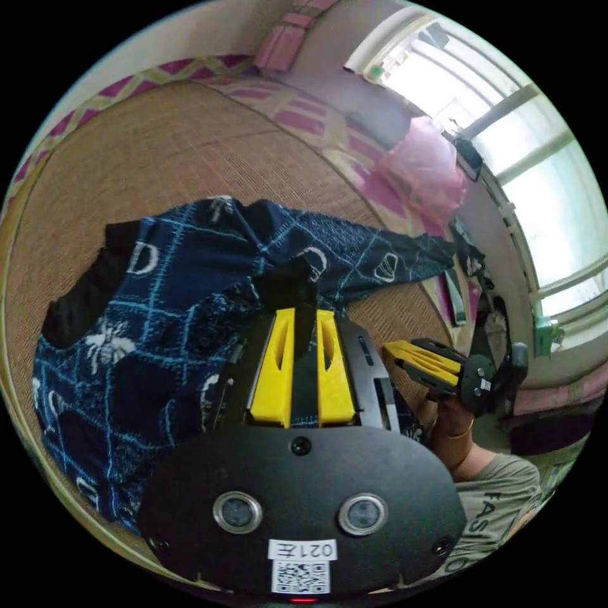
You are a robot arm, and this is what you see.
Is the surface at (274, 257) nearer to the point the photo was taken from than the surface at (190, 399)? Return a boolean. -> false
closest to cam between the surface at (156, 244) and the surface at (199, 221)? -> surface at (156, 244)
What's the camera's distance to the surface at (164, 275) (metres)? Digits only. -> 0.167
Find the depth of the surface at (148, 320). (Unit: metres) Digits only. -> 0.150
